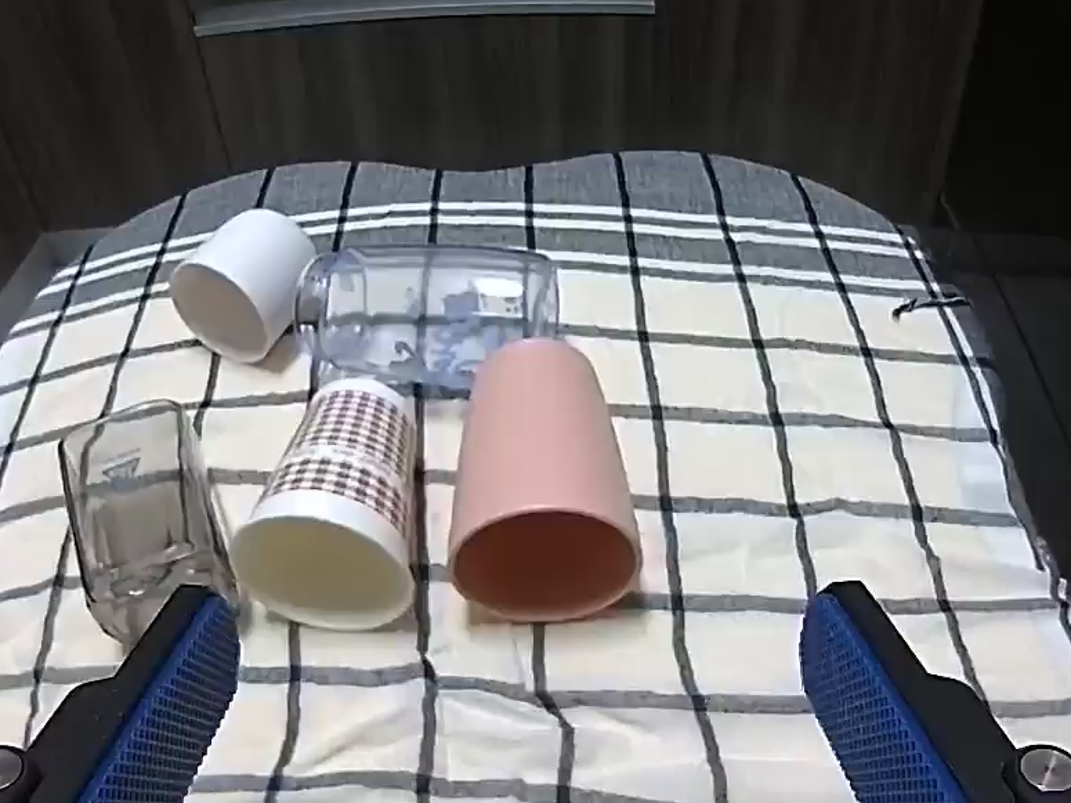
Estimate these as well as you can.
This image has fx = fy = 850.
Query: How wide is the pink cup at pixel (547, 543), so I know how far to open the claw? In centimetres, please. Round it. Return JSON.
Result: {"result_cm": 6}
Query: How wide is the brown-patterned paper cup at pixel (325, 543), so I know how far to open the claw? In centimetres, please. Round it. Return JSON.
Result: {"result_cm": 6}
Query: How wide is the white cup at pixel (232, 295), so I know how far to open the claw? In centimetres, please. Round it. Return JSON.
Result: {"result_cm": 8}
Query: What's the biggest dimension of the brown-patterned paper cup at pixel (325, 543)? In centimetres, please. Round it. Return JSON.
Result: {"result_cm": 10}
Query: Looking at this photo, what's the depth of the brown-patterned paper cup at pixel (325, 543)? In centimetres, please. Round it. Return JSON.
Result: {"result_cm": 31}
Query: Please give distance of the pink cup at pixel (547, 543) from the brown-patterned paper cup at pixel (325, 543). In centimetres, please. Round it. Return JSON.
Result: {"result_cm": 9}
